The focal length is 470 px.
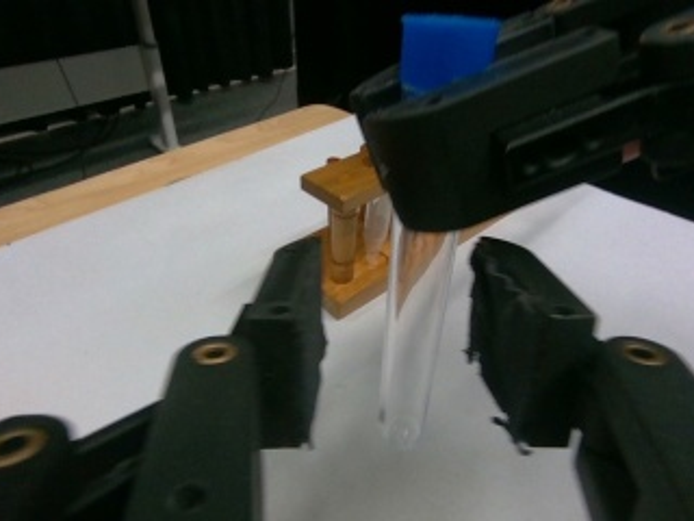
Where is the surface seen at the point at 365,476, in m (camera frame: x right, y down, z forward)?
(0.008, 0.098, 0.214)

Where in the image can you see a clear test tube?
(417, 337)

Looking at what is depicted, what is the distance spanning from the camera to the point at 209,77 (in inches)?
89.58

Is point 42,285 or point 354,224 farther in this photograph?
point 42,285

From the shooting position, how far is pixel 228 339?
76mm

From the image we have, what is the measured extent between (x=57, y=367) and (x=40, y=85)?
1548 mm

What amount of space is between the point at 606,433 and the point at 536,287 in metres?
0.025

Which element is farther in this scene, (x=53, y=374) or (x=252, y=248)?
(x=252, y=248)

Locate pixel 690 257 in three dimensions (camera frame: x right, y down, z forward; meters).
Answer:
(0.261, -0.003, 0.350)

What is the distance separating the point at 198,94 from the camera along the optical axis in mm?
2292

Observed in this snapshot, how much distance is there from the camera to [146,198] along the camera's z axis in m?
0.397

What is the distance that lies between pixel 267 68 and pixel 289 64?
147 mm

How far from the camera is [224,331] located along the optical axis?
28.2cm

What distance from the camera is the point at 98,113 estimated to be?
6.588ft

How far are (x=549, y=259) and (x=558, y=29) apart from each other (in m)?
0.262

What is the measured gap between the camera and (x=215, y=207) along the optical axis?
1.273ft

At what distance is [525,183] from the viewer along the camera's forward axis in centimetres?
8.0
